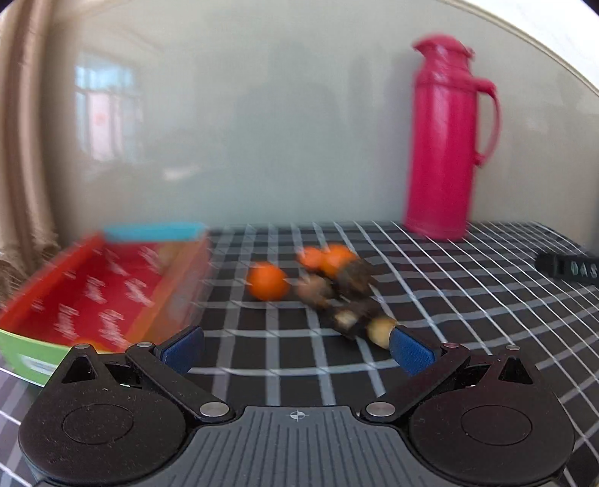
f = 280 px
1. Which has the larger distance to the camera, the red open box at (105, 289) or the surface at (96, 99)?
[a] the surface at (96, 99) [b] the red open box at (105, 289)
[a]
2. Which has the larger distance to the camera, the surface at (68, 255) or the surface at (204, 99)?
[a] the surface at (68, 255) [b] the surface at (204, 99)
[b]
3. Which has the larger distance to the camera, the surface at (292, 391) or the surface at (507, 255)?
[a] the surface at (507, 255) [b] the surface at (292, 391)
[a]
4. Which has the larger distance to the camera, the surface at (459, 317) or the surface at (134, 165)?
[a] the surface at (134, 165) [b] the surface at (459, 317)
[a]
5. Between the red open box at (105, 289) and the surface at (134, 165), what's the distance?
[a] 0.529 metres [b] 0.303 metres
[b]
